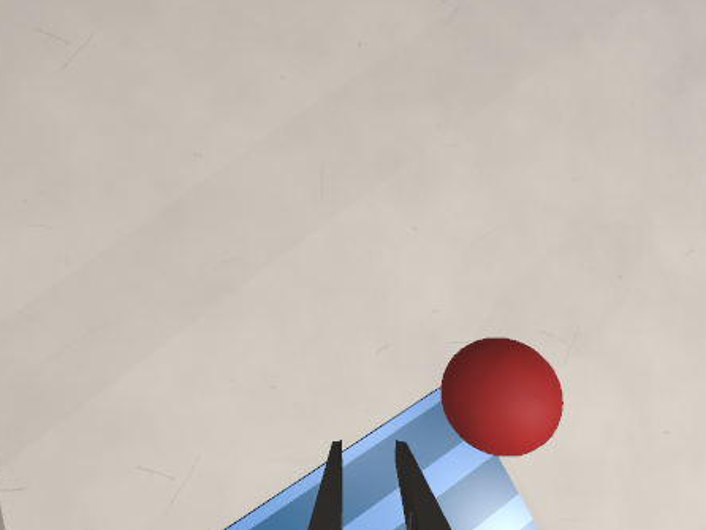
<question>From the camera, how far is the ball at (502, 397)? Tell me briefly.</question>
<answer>From the viewpoint of this photo, the ball at (502, 397) is 221 mm away.</answer>
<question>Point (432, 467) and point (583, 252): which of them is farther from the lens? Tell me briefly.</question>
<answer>Out of point (432, 467) and point (583, 252), the one further from the camera is point (583, 252).</answer>
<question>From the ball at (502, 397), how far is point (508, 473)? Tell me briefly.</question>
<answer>The distance separating the ball at (502, 397) and point (508, 473) is roughly 96 mm.</answer>
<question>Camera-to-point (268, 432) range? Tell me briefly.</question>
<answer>In camera coordinates, point (268, 432) has a depth of 252 mm.</answer>
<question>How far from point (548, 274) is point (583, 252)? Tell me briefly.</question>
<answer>As the crow flies, point (583, 252) to point (548, 274) is 36 mm.</answer>
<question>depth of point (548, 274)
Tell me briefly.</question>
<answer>From the lens, point (548, 274) is about 318 mm away.</answer>
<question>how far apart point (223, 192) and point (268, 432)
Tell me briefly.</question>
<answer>Going straight from point (223, 192) to point (268, 432) covers 150 mm.</answer>
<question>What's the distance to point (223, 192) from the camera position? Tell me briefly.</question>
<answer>The distance from the camera to point (223, 192) is 273 mm.</answer>
